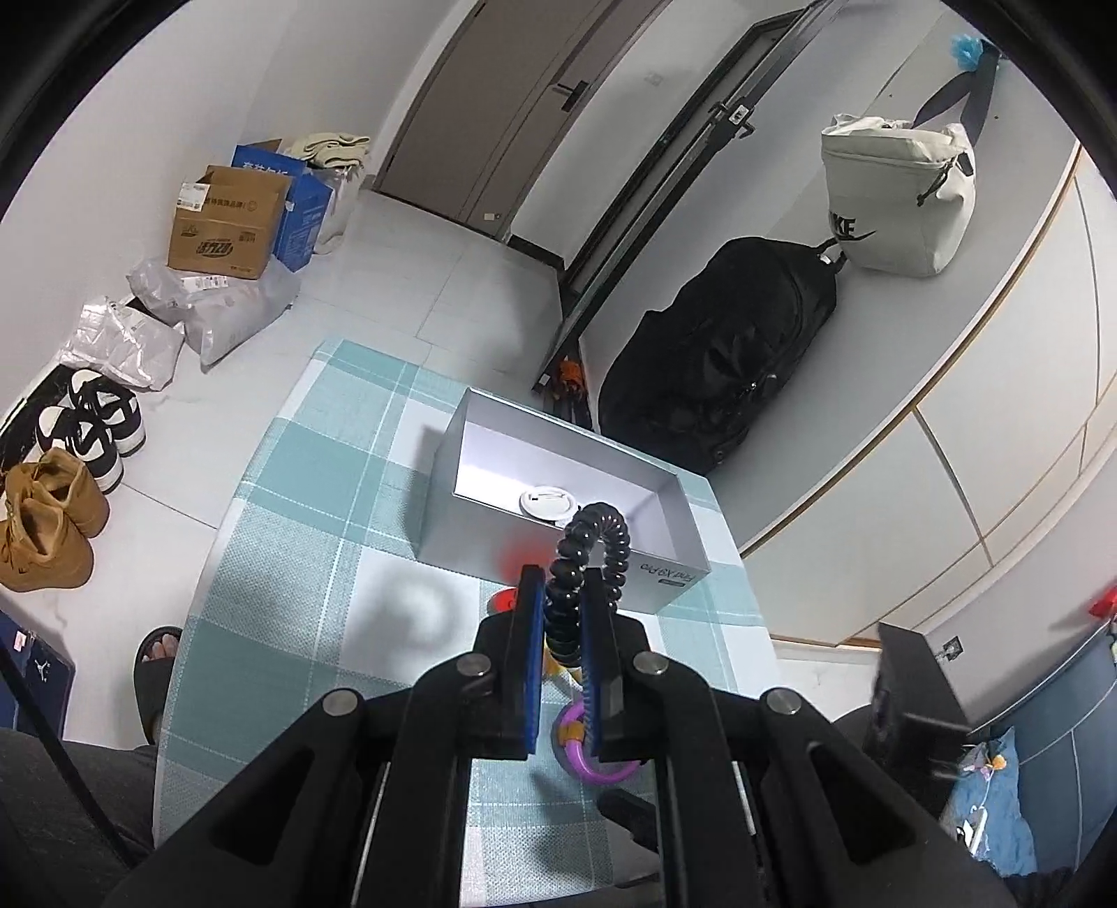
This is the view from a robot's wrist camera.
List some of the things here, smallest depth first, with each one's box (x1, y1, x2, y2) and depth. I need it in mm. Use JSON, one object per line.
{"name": "gray open box", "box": [418, 388, 710, 613], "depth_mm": 306}
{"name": "black backpack", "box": [598, 237, 845, 474], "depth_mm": 573}
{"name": "blue box", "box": [232, 145, 332, 272], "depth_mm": 849}
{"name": "white plastic bag", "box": [311, 165, 366, 254], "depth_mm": 1008}

